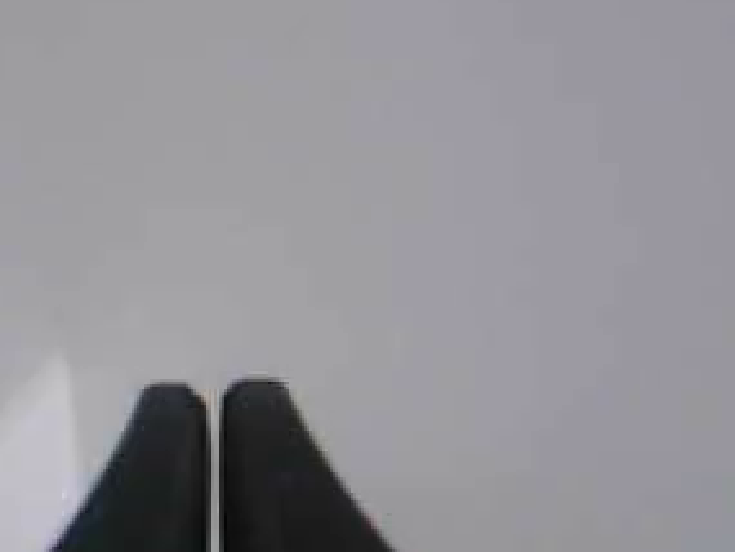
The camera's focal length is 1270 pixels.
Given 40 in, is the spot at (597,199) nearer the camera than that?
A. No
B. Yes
B. Yes
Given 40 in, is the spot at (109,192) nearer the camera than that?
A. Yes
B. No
A. Yes
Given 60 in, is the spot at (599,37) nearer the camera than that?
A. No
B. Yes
B. Yes
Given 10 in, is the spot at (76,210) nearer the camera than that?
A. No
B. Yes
A. No
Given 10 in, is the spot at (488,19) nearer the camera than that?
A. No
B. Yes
A. No
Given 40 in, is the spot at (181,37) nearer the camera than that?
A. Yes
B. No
A. Yes
